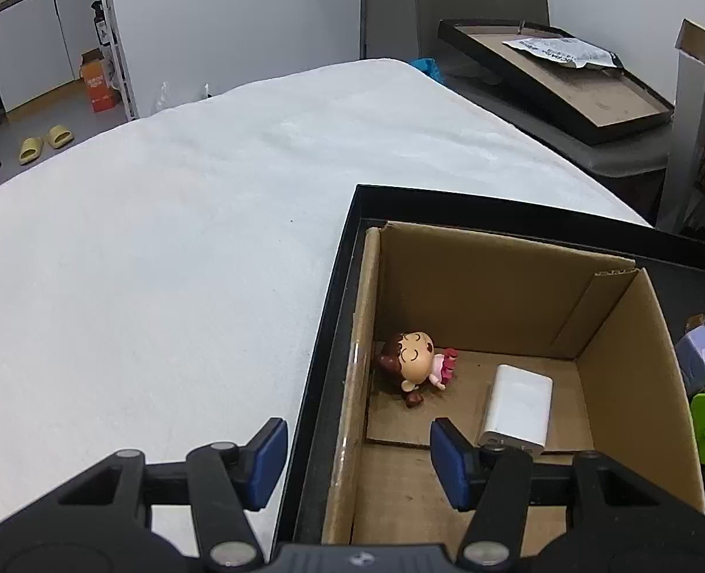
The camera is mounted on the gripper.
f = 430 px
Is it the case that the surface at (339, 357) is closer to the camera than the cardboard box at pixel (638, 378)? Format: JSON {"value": false}
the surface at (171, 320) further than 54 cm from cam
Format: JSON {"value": false}
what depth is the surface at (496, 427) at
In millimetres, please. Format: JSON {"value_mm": 199}
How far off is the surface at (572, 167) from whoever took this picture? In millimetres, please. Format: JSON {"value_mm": 419}
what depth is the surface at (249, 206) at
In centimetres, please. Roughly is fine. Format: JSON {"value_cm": 38}
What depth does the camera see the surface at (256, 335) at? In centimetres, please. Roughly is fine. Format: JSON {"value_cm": 28}
